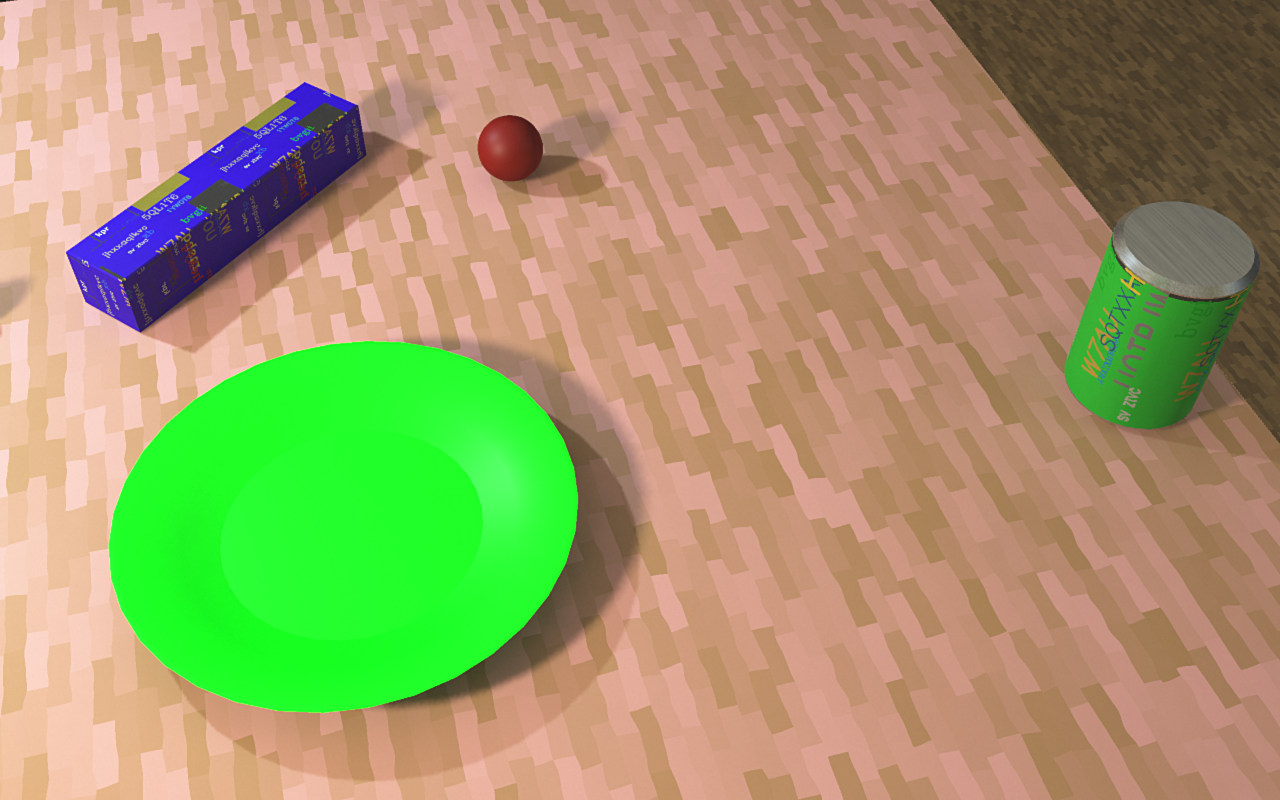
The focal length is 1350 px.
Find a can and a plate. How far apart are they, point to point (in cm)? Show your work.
Can: pixel (1159, 313), depth: about 69.0 cm
Plate: pixel (343, 526), depth: about 69.8 cm
Difference across the image: about 43.4 cm
Depth difference = 69.8 - 69.0 = 0.8 cm
Distance = sqrt(difference across the image^2 + depth difference^2) = sqrt(43.4^2 + 0.8^2) = 43.4 cm
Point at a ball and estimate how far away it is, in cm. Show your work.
Pixel: (510, 148)
Edge pixels: (487, 125), (533, 171)
Apparent size = sqrt((533 - 487)^2 + (171 - 125)^2) = 65 px
Real size: about 4.2 cm
Depth = focal length * real size / apparent size = 1350 * 4.2 / 65 = 87.2 cm
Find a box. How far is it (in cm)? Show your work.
Pixel: (217, 206)
Edge pixels: (88, 302), (358, 109)
Apparent size = sqrt((358 - 88)^2 + (302 - 109)^2) = 332 px
Real size: about 21.0 cm
Depth = focal length * real size / apparent size = 1350 * 21.0 / 332 = 85.4 cm
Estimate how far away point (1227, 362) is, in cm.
200.3
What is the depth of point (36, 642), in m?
0.654
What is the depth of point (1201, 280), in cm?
67.9
